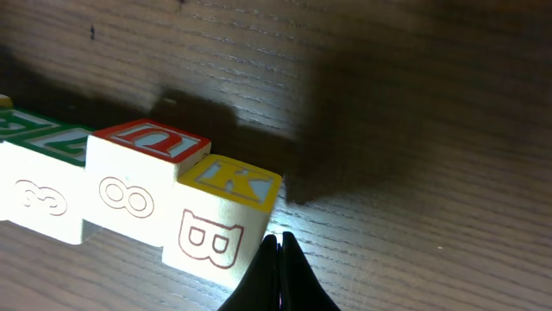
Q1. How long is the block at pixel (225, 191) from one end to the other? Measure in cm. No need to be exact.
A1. 4 centimeters.

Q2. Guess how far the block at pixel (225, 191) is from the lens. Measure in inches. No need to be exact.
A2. 3 inches.

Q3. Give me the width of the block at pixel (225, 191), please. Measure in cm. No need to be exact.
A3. 3 centimeters.

